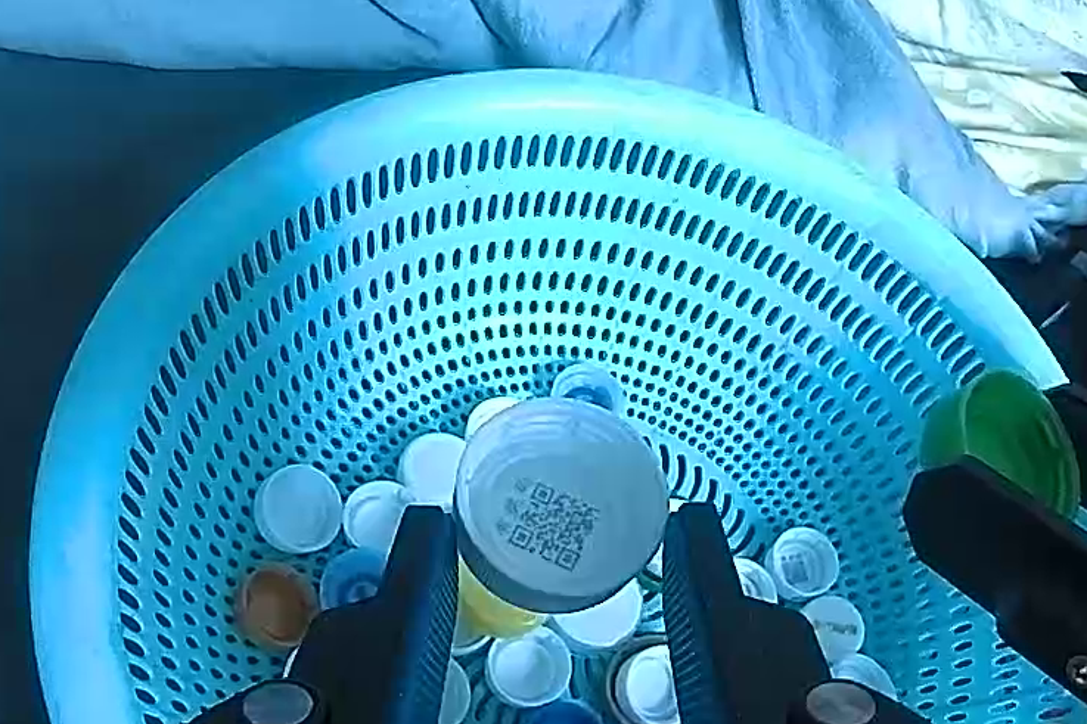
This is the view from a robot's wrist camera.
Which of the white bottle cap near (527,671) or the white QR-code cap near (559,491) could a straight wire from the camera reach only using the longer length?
the white bottle cap
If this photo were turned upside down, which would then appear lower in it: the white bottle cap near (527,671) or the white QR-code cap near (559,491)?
the white QR-code cap
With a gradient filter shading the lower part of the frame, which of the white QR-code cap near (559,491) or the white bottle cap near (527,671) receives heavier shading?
the white bottle cap
